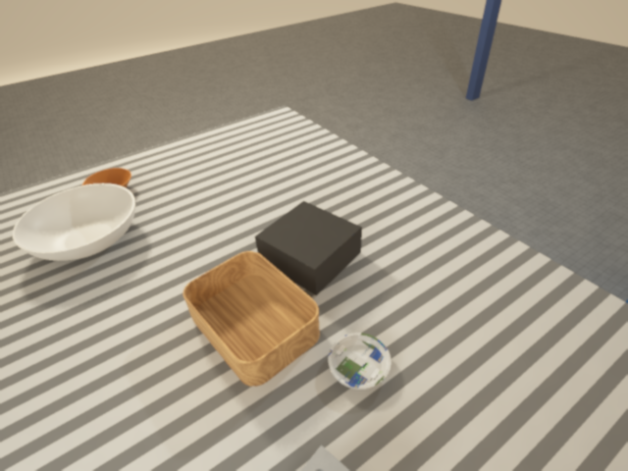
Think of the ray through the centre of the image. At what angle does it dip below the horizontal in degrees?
41

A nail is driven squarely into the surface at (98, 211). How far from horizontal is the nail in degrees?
56

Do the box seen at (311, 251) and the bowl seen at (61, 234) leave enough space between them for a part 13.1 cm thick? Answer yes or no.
yes

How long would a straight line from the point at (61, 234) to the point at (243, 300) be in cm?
39.3

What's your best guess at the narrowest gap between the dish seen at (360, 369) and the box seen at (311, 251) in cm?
8.9

